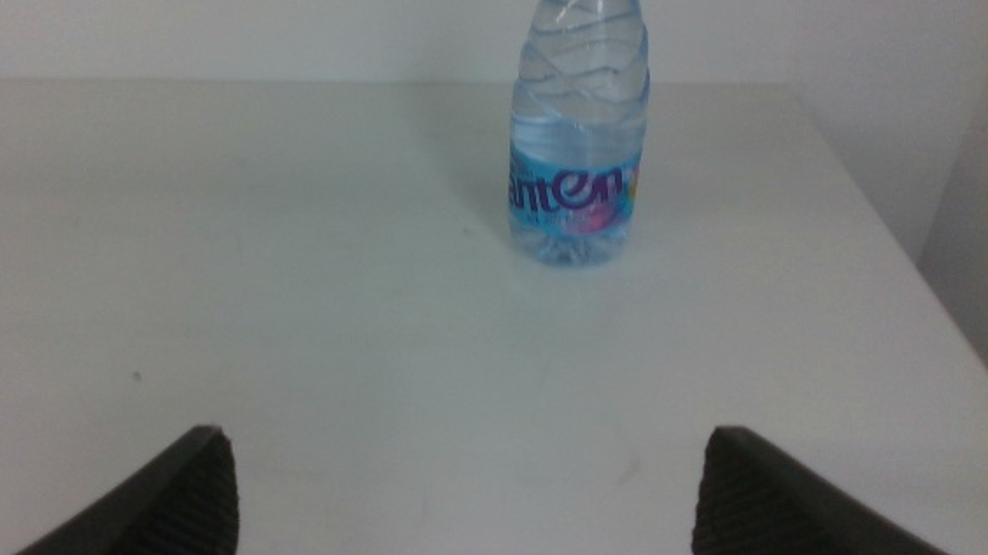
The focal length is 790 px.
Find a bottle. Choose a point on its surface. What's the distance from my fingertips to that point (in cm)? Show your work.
Where the fingertips would meet: at (471, 477), depth: about 11.9 cm
Bottle: at (580, 90), depth: about 35.5 cm
Ahead = object depth - fingertip depth = 35.5 - 11.9 = 23.6 cm
Right of the fingertips: about 6.2 cm
Down from the fingertips: about -11.0 cm
Total distance = sqrt(ahead^2 + right^2 + down^2) = sqrt(23.6^2 + 6.2^2 + (-11.0)^2) = 26.8 cm
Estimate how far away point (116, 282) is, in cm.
40.9
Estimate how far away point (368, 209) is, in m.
0.464
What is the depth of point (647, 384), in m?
0.338
